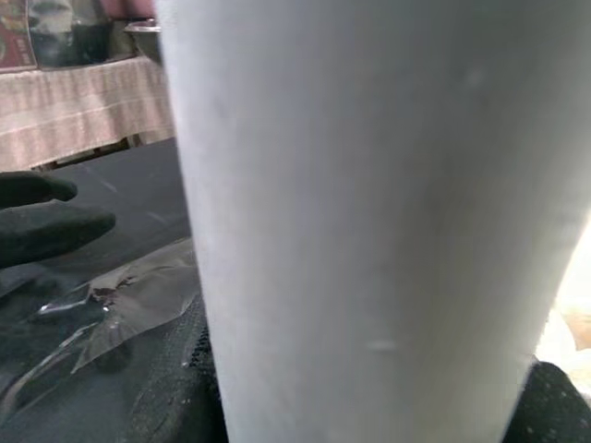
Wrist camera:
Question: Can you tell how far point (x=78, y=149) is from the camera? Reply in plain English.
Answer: The z-distance from the camera to point (x=78, y=149) is 99.8cm.

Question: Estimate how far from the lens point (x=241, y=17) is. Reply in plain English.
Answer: The camera sees point (x=241, y=17) at a depth of 4.3cm.

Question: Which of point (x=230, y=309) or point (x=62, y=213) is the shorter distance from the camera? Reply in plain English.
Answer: Between point (x=230, y=309) and point (x=62, y=213), the lens is nearest to point (x=230, y=309).

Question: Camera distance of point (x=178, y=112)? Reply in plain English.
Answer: The z-distance from the camera to point (x=178, y=112) is 5.3cm.

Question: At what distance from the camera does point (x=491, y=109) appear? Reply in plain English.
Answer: The z-distance from the camera to point (x=491, y=109) is 4.3cm.

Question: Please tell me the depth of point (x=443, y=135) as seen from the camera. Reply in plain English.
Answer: In camera coordinates, point (x=443, y=135) has a depth of 4.3cm.

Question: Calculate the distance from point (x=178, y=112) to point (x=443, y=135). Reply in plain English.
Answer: Measured point to point, point (x=178, y=112) and point (x=443, y=135) are 3.5cm apart.

